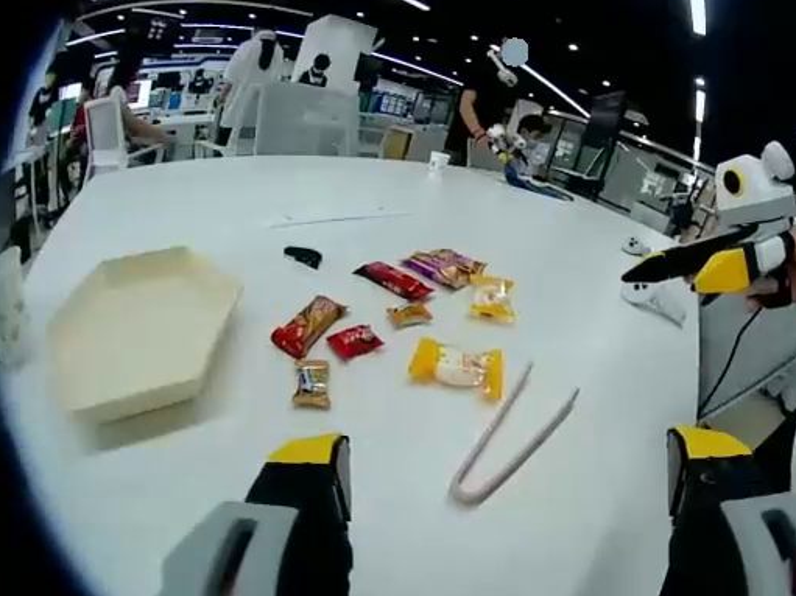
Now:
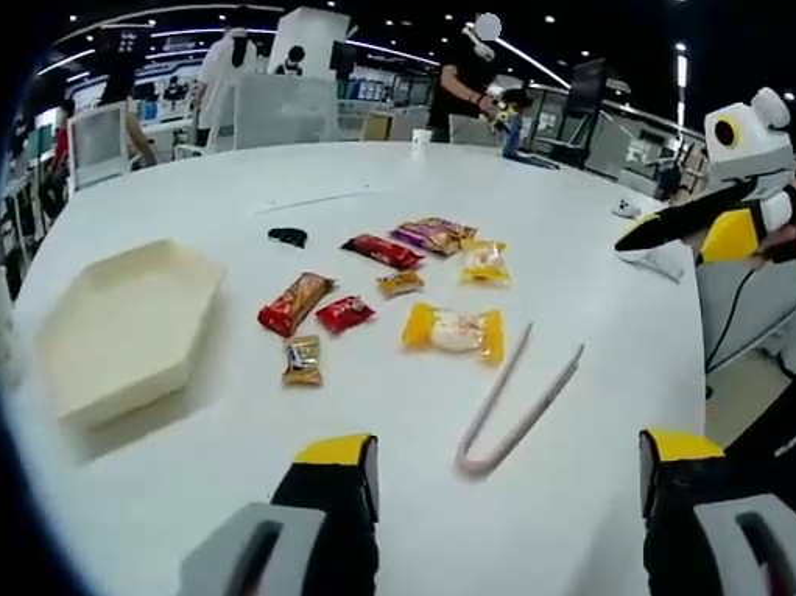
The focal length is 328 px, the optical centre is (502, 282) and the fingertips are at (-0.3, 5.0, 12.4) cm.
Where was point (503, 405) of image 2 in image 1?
[498, 441]
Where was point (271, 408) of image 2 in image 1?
[279, 426]
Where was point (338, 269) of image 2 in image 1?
[350, 296]
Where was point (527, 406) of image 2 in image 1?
[521, 443]
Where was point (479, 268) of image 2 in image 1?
[485, 305]
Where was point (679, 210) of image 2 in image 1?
[686, 250]
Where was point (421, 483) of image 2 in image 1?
[416, 508]
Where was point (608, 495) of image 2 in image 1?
[602, 526]
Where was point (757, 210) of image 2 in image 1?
[751, 252]
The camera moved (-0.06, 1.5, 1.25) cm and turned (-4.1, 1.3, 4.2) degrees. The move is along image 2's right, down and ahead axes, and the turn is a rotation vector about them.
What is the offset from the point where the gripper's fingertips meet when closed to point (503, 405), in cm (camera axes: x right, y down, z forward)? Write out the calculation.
Same point in image 1: (498, 441)
Lens distortion: small
Corrected for the turn = (498, 441) rotated by (4.1, -1.3, -4.2) degrees = (501, 413)
Parallax in y = 413 - 405 = 8 px, too small to triangulate
Depth: about 20.3 cm
Right of the camera: about 0.0 cm
Down from the camera: about 8.1 cm
Offset = (right, down, depth) - fingertips = (0.0, 8.1, 20.3) - (-0.3, 5.0, 12.4) = (0.3, 3.1, 7.9) cm
Is that point where the fingertips would close? no
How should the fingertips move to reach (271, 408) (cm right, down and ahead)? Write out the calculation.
Same point in image 1: (279, 426)
Lens distortion: too large to triangulate
Depth: about 14.5 cm
Right of the camera: about -13.4 cm
Down from the camera: about 7.3 cm
Offset = (right, down, depth) - fingertips = (-13.4, 7.3, 14.5) - (-0.3, 5.0, 12.4) = (-13.1, 2.3, 2.1) cm
Is that point where the fingertips would close? no
